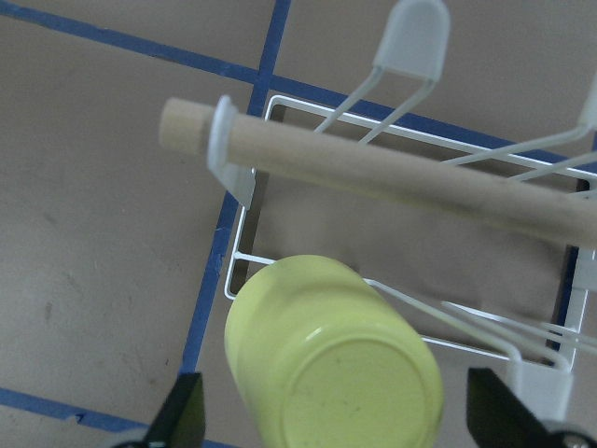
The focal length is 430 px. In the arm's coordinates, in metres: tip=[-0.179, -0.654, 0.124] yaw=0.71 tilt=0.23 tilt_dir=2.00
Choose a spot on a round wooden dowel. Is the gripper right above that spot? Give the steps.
Round wooden dowel: pixel (392, 172)
Where the gripper would land: (332, 380)
Gap right in the image ≈ 0.010 m
Gap up in the image ≈ 0.064 m
Image right, in the arm's axes = (cos(yaw), sin(yaw)) = (cos(0.71), sin(0.71)) = (0.758, 0.652)
Image up, in the arm's axes = (-sin(yaw), cos(yaw)) = (-0.652, 0.758)
Move = gap right × image right + gap up × image up = 0.010 × (0.758, 0.652) + 0.064 × (-0.652, 0.758) = (-0.034, 0.055) m
New position = tip + move = (-0.179, -0.654) + (-0.034, 0.055) = (-0.213, -0.599) m
Length of the move = √((-0.034)² + 0.055²) = 0.065 m
Lined up (within 0.02 m)? 0.065 ≥ 0.02, so no
